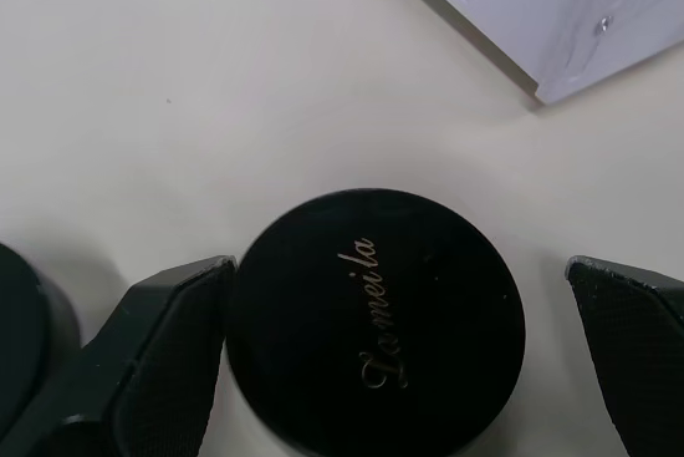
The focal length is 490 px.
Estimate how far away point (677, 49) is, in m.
0.176
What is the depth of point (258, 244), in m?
0.093
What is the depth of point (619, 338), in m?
0.082
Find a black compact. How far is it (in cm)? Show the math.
Position in the image: (374, 333)
Endpoints: (262, 234), (485, 426)
Size in pixels = √((485 − 262)² + (426 − 234)²) = 294 px
Physical size ≈ 5.3 cm
Distance from the camera = focal length × physical size ÷ size in pixels = 490 × 5.3 ÷ 294 = 8.8 cm
